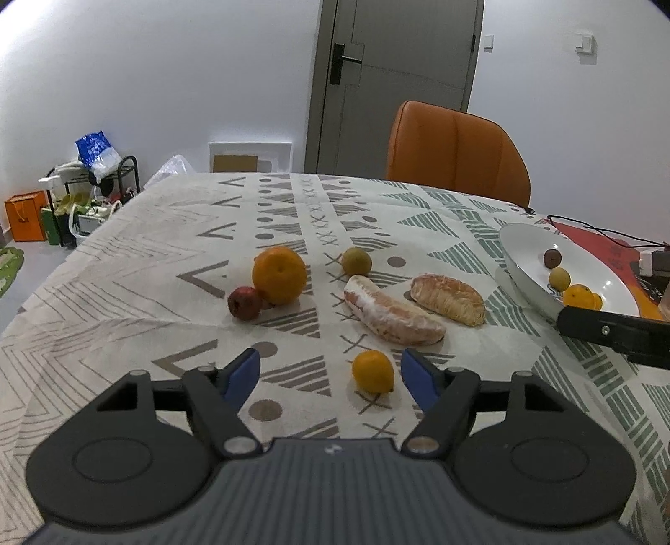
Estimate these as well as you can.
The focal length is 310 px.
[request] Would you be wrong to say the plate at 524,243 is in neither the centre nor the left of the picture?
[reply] no
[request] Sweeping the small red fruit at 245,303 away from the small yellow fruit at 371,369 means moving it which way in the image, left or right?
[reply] left
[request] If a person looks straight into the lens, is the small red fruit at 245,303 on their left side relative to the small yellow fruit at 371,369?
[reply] no
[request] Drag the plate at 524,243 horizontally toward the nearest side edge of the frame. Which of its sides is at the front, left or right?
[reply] right
